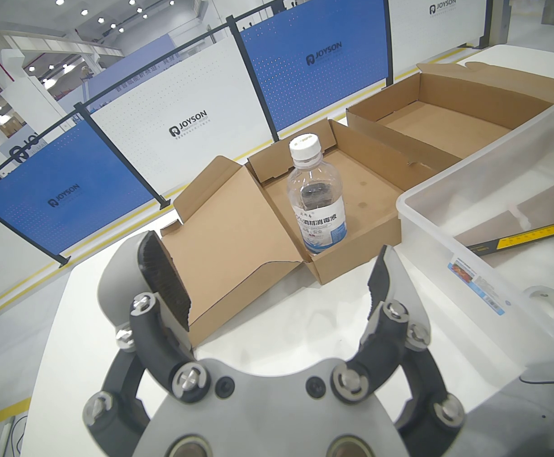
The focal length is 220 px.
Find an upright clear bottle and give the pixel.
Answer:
(317,204)

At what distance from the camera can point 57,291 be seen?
2074 mm

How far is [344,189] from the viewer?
42.1 cm

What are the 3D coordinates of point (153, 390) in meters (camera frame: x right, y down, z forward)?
(-0.173, 0.228, 0.281)

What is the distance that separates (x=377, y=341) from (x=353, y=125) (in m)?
0.52

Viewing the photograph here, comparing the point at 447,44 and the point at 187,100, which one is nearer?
the point at 187,100

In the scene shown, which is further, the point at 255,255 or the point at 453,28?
the point at 453,28

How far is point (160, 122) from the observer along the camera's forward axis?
2.03 meters

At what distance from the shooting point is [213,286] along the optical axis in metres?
0.33

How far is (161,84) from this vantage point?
6.132 ft

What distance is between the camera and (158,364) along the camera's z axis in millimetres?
65

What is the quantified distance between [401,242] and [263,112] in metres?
2.36

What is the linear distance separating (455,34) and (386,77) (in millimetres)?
990

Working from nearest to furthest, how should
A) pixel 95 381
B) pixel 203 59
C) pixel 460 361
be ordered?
pixel 460 361, pixel 95 381, pixel 203 59

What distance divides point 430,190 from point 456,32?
3.60 meters

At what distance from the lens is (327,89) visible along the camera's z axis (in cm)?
235.0

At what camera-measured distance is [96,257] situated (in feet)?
1.87

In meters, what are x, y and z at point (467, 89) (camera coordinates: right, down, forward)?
(0.389, -0.285, 0.424)
